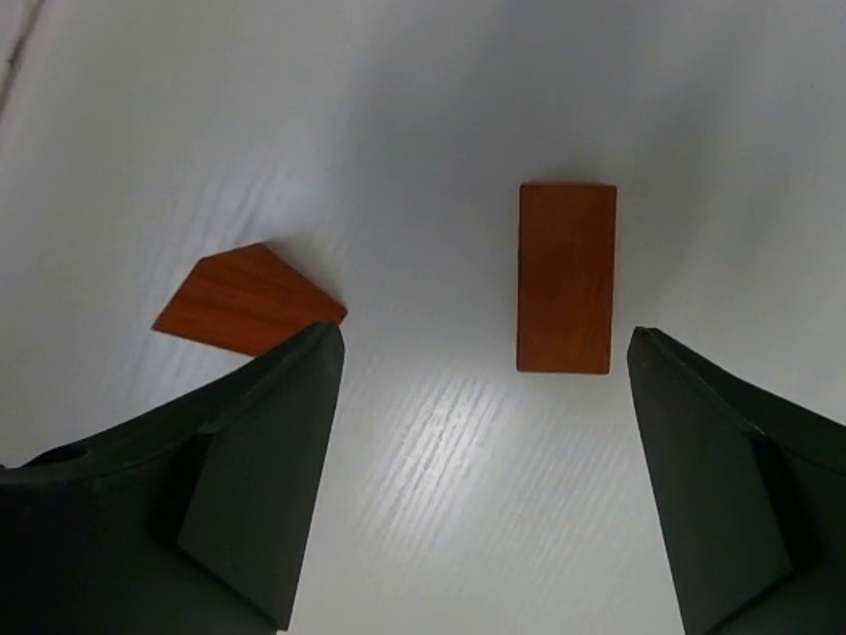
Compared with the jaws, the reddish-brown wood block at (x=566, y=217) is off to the right.
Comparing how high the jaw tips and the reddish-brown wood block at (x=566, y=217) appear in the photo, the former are lower.
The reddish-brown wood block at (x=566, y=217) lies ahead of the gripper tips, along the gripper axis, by 5.4cm.
